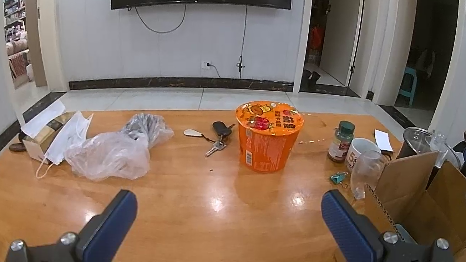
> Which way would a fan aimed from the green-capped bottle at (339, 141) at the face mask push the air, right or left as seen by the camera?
Left.
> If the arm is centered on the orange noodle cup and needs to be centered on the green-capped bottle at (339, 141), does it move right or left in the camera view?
Right.
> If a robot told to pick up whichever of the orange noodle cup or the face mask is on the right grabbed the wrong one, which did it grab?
The face mask.
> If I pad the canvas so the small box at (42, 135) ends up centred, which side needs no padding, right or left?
Right.
